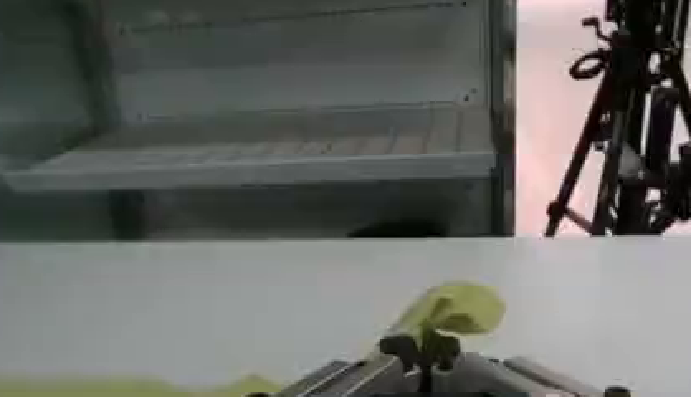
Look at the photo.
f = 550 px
[INFO] camera range gap the point at 293,95 over the point at 680,45: 54 centimeters
[INFO] less depth (the point at 235,366 vs the point at 663,348): the point at 663,348
[INFO] the point at 273,20 depth from viewpoint: 124 centimeters
[INFO] straight-line distance the point at 663,348 to the point at 235,366: 25 centimeters
[INFO] the point at 47,371 depth (from camera): 36 centimeters
[INFO] sensor-to-point at 645,114 distance: 91 centimeters
